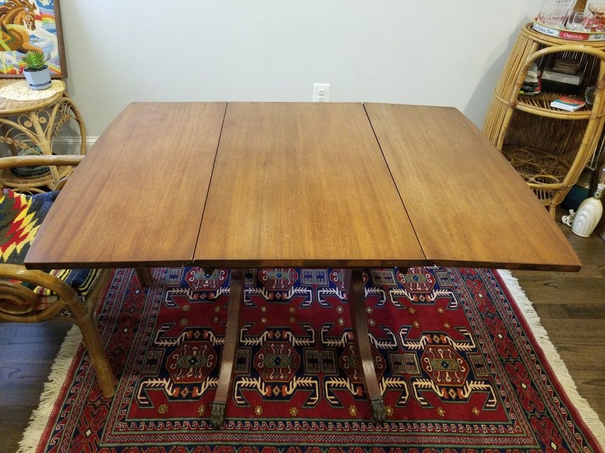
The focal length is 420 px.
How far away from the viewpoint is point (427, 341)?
65.4 inches

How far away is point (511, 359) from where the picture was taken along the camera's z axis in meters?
1.62

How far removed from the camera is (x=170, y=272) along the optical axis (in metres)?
1.92

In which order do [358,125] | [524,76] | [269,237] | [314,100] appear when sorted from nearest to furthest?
1. [269,237]
2. [358,125]
3. [524,76]
4. [314,100]

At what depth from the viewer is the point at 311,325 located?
169cm

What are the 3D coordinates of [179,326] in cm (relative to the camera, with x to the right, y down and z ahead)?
(-49, 40, 168)

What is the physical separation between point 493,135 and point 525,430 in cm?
147

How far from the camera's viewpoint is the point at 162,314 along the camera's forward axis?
1.73 m

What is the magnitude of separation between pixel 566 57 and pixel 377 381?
2.00 m

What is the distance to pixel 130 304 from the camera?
69.2 inches

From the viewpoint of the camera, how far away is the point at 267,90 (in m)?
2.44

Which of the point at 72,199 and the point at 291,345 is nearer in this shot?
the point at 72,199

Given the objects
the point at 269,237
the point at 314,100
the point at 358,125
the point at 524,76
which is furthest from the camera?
the point at 314,100

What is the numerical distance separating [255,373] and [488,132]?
1755mm

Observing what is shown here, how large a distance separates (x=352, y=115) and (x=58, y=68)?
1.67 metres

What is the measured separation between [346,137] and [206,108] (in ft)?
1.81

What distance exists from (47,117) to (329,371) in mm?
2030

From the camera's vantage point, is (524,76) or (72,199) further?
(524,76)

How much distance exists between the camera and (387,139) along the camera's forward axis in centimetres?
144

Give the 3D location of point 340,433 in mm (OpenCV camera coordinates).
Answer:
(121, 668, 1361)

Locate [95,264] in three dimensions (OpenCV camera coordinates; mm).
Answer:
(-460, 85, 938)

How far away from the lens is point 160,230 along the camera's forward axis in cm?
102

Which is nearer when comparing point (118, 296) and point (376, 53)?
point (118, 296)
